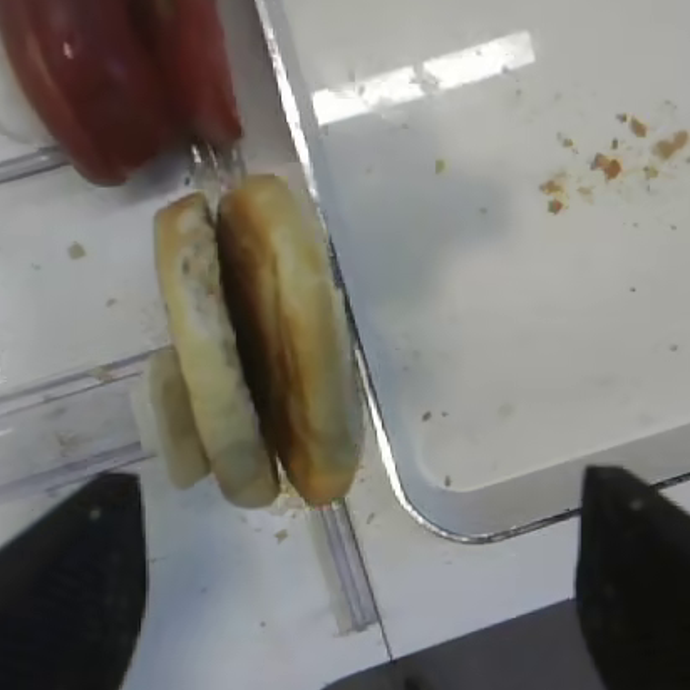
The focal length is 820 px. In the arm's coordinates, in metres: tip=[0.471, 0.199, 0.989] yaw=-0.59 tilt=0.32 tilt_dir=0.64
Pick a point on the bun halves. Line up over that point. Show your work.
Bun halves: pixel (265, 360)
Where the gripper would land: (326, 436)
Offset right in the image ≈ -0.013 m
Offset up in the image ≈ 0.016 m
Image right, in the arm's axes = (cos(yaw), sin(yaw)) = (cos(-0.59), sin(-0.59)) = (0.831, -0.556)
Image up, in the arm's axes = (-sin(yaw), cos(yaw)) = (0.556, 0.831)
Move = offset right × image right + offset up × image up = -0.013 × (0.831, -0.556) + 0.016 × (0.556, 0.831) = (-0.002, 0.021) m
New position = tip + move = (0.471, 0.199) + (-0.002, 0.021) = (0.469, 0.220) m
Distance to move = √((-0.002)² + 0.021²) = 0.021 m
Already lined up (within 0.02 m)? 0.021 ≥ 0.02, so no
